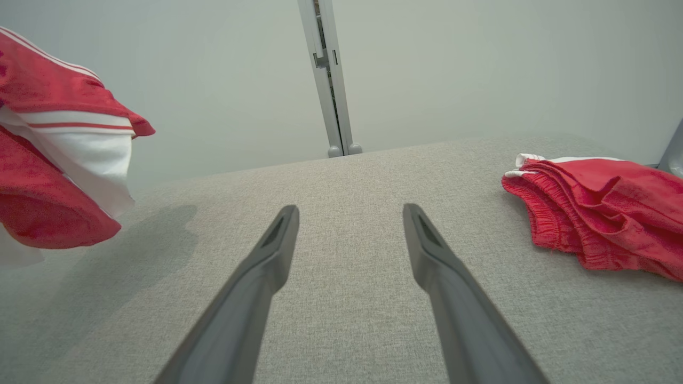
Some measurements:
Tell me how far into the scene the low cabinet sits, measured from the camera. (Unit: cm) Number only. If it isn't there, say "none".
none
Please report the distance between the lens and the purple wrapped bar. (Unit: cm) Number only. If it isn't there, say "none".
none
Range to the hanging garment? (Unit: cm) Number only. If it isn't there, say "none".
21.0
